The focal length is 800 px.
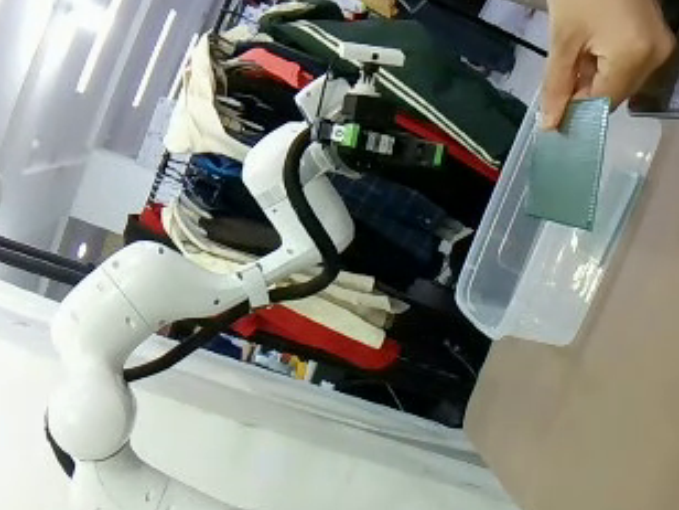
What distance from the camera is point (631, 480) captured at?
0.688 m

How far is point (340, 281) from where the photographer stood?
2158mm

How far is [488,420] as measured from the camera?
1.052m

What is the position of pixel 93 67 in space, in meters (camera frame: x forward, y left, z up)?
(5.595, 1.827, 1.392)

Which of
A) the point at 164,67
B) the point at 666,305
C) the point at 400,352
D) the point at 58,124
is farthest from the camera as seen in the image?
the point at 164,67

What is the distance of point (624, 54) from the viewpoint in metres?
0.490

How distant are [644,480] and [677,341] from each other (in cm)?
13.6

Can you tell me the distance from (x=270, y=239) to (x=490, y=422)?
1128 mm

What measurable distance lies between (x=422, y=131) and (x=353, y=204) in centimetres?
25.5

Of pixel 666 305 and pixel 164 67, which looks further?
pixel 164 67

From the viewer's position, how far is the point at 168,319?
0.969 metres

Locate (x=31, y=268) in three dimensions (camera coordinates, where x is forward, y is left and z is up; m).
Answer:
(2.235, 0.911, -0.026)

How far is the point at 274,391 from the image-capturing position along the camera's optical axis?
224.8cm

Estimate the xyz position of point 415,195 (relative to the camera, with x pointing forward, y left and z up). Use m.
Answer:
(2.059, -0.196, 0.156)

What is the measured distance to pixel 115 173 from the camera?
675.2 centimetres

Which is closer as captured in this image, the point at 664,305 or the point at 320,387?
the point at 664,305

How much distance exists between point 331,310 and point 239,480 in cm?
52.1

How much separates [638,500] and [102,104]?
6200 millimetres

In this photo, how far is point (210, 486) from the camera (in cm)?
203.0

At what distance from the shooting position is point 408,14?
366.1 centimetres

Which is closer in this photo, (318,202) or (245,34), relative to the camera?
(318,202)

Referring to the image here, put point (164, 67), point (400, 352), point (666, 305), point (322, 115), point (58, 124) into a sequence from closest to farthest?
1. point (666, 305)
2. point (322, 115)
3. point (400, 352)
4. point (58, 124)
5. point (164, 67)

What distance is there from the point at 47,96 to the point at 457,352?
10.961 feet
